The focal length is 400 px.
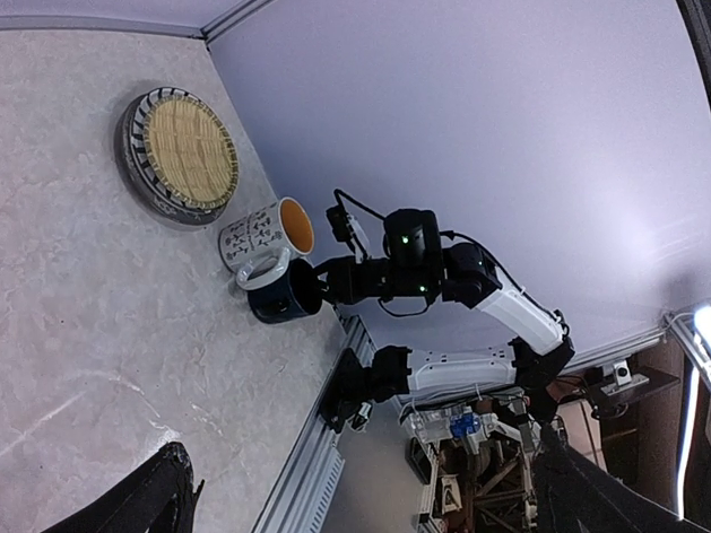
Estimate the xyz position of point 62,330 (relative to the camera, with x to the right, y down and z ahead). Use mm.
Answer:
(-284, 62, 312)

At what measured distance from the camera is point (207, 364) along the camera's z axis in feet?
1.578

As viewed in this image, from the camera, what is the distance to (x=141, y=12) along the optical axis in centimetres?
51.7

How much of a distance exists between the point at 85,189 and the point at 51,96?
0.421 ft

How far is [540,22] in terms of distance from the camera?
59.3 centimetres

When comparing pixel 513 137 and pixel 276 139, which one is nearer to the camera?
pixel 513 137

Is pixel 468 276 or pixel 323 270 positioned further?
pixel 323 270

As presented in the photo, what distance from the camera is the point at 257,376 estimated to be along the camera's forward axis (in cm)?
56.1

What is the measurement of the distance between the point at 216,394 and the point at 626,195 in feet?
2.692

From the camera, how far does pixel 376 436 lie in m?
0.835

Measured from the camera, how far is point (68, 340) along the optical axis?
31.6cm

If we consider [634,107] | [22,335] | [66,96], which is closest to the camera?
[22,335]

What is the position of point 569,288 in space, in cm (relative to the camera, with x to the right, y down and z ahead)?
(46.5, 4.8, 78.6)

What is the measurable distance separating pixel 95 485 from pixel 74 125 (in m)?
0.398

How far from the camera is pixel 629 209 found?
2.251ft

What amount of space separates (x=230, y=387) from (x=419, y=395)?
0.616 metres

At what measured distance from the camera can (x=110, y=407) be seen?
1.094ft

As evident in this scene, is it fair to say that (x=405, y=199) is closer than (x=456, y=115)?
No

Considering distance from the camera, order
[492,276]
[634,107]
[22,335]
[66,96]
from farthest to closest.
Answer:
[634,107] → [492,276] → [66,96] → [22,335]

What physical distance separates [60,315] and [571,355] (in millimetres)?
706

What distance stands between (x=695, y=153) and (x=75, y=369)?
42.31 inches

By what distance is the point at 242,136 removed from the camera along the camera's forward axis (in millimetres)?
724

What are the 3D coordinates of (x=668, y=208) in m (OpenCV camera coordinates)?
(0.663, -0.124, 0.659)
